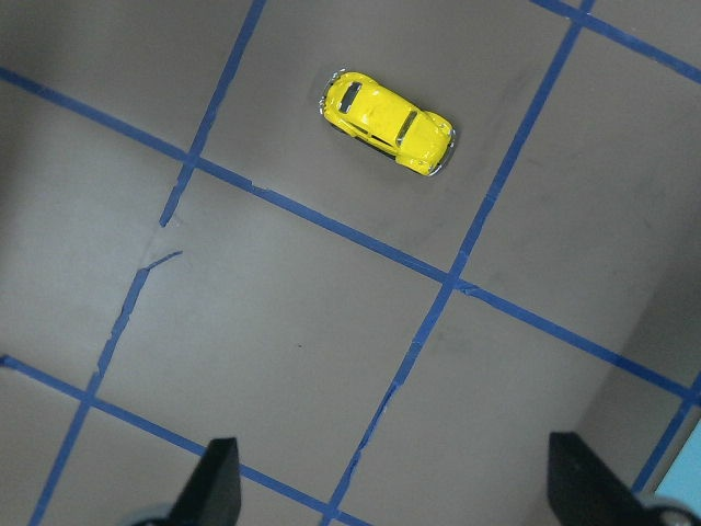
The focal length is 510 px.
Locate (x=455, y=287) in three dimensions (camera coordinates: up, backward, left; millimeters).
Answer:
(-25, -443, -86)

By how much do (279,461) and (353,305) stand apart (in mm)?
163

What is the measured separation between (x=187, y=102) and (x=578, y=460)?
1.333 feet

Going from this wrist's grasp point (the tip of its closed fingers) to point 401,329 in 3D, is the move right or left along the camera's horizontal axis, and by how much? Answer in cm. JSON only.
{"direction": "right", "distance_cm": 2.8}

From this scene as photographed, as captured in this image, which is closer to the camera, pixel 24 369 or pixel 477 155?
pixel 477 155

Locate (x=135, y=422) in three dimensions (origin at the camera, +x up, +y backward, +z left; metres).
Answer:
(-0.150, -0.466, 0.205)

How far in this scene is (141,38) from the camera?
42.4 centimetres

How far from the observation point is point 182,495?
11.3cm

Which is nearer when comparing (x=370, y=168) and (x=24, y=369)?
(x=370, y=168)

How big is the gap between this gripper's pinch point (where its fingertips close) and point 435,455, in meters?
0.331

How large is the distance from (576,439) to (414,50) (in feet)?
1.183

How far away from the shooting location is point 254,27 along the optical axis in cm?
42.1

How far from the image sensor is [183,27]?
0.422m

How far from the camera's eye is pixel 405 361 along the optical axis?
1.484 feet

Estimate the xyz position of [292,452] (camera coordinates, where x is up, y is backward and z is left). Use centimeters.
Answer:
(-17.7, -46.6, 5.9)

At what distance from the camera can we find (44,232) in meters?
0.447

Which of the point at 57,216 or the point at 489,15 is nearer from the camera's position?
the point at 489,15

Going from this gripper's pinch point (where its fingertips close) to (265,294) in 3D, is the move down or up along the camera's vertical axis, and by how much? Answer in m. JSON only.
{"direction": "up", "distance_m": 0.029}

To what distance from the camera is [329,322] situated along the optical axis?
0.450 metres

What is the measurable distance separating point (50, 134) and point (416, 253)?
0.333 m

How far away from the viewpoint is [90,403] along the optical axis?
0.465 m

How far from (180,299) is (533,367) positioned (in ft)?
1.052

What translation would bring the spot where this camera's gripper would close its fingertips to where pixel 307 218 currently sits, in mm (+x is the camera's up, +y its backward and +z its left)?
(96, -279, 54)

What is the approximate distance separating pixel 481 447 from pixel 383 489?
0.321ft

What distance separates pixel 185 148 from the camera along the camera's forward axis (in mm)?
434
